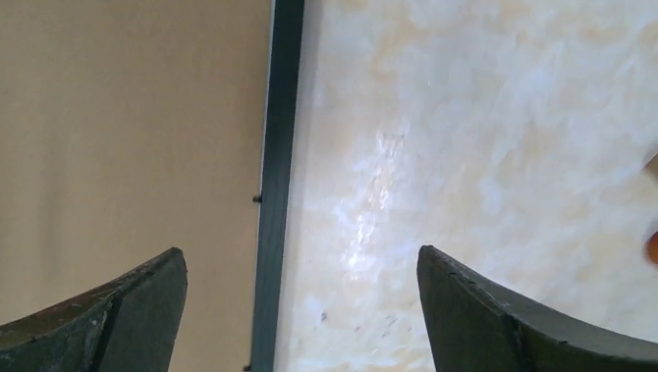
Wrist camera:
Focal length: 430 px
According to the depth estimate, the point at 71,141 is 9.4 inches from the camera.
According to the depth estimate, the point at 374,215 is 10.6 inches from the camera.
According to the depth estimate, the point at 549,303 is 11.8 inches from the camera.
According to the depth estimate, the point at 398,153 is 10.2 inches from the camera.
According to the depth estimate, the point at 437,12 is 9.4 inches from the camera.
